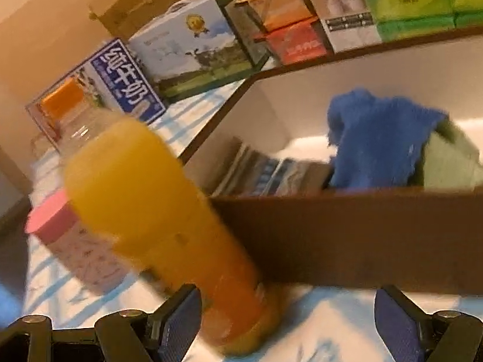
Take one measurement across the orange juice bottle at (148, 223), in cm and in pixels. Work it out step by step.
Physical size ≈ 8.2 cm
Edges: (112, 251), (197, 187)
Size in the image = √((197 − 112)² + (251 − 187)²) = 106 px
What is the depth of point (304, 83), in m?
0.546
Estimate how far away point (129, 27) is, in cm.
142.8
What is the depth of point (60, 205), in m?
0.504
